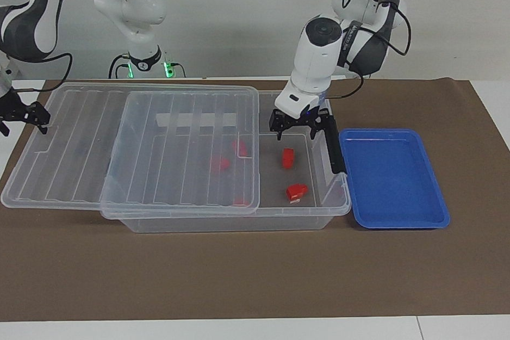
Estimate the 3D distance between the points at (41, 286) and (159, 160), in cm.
42.2
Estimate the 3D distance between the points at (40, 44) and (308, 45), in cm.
53.1
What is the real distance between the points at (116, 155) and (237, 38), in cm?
121.3
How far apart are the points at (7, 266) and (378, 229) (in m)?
0.96
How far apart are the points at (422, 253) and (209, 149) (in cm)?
62.4
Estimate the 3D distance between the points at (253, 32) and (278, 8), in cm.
19.1
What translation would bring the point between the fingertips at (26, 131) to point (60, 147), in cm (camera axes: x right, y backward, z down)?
10.7, 3.1, 4.1
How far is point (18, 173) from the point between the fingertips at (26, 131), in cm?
14.0
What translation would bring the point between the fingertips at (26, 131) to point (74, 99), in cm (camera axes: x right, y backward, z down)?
9.7, -5.2, -9.2
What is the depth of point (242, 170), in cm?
81.4
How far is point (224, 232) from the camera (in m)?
0.91
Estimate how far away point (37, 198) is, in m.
0.76
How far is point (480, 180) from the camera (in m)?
1.02
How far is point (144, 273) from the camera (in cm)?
83.9
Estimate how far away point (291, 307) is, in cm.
79.7
